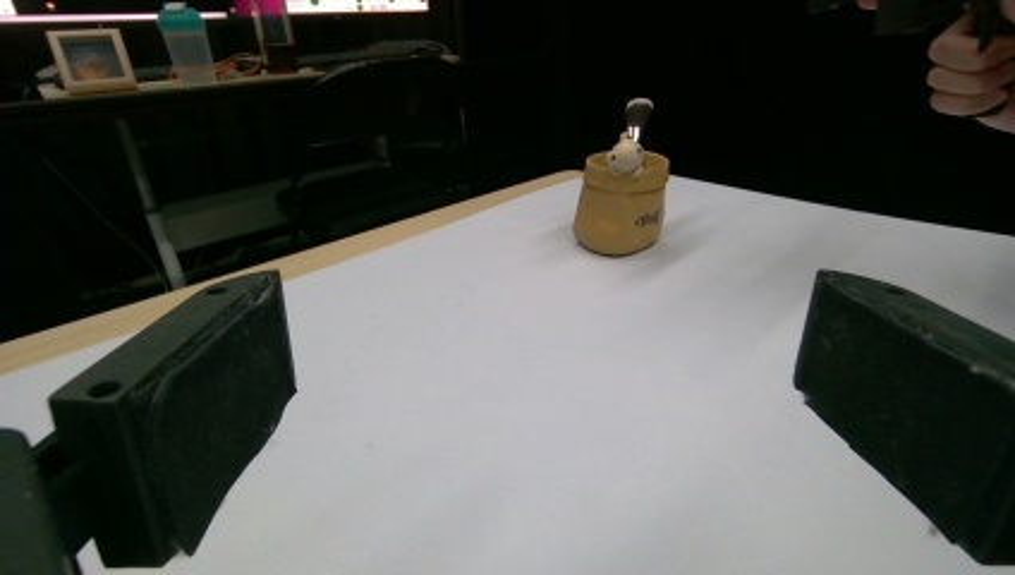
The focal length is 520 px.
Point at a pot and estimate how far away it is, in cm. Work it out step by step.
Position in the image: (621, 202)
Edge pixels: (581, 198), (664, 207)
Size in the image = √((664 - 581)² + (207 - 198)²) = 83 px
Real size ≈ 7.5 cm
Distance = focal length × real size / size in the image = 520 × 7.5 / 83 = 47.0 cm
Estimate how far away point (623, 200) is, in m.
0.448
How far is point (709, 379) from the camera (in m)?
0.315
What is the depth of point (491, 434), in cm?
27.9
